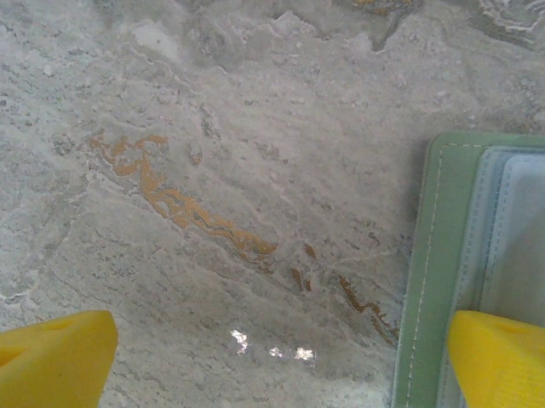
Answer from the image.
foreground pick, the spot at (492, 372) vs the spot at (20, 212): the spot at (492, 372)
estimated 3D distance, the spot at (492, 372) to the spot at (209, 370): 0.082 m
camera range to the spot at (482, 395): 0.079 m
